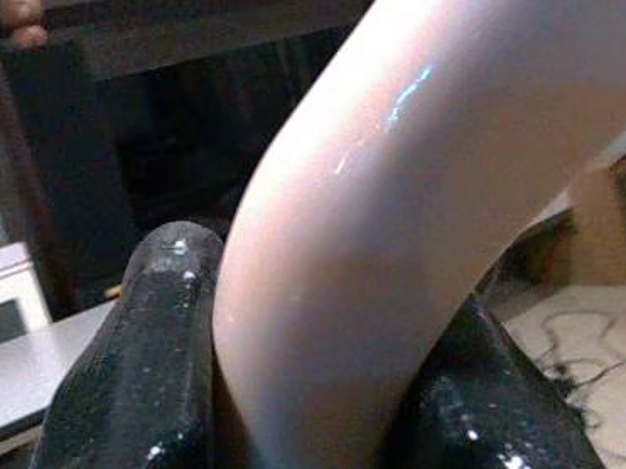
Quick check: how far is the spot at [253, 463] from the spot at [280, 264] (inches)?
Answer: 0.8 in.
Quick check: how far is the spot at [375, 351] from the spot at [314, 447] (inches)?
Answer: 0.5 in.
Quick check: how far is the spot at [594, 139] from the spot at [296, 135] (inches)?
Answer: 1.1 in.
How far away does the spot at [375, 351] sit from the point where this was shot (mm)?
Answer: 63 mm.
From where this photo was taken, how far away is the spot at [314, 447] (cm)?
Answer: 6.6 cm.
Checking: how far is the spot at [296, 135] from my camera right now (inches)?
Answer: 2.5 in.
